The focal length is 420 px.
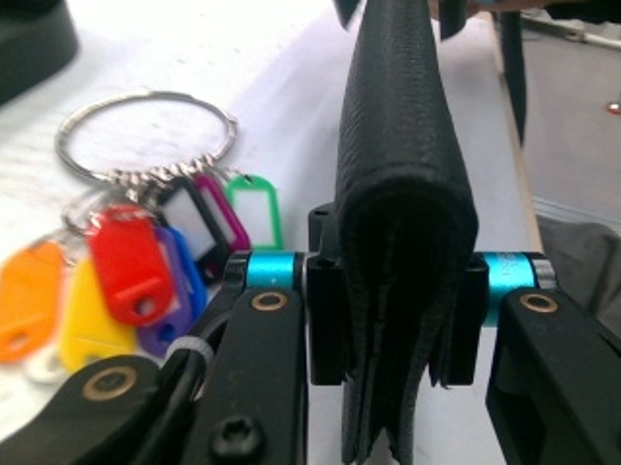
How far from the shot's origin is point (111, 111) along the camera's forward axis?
0.243m

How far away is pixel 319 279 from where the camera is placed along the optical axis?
8.2 centimetres

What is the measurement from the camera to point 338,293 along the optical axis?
0.270 feet

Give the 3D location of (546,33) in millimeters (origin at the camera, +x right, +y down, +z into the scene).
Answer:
(1487, -1256, 2529)

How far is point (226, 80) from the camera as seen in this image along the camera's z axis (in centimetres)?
27.9

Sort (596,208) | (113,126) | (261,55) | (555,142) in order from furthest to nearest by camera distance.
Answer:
1. (555,142)
2. (596,208)
3. (261,55)
4. (113,126)

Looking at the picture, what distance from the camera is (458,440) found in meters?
0.126

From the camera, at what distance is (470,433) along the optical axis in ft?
0.420

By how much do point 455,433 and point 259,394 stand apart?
0.099 m

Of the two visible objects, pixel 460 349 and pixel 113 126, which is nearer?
pixel 460 349

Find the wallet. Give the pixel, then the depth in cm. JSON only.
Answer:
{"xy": [402, 185], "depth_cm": 5.8}

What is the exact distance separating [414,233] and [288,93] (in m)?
0.231

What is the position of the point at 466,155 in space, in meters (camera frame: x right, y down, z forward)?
(0.091, -0.045, 0.239)

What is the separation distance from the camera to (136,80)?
0.269 metres

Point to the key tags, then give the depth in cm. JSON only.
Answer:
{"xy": [129, 262], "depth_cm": 14.8}

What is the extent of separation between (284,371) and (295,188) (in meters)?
0.153

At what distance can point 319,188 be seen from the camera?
0.207 m

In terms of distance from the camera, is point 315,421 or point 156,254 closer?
point 315,421

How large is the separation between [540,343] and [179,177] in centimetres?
14.5
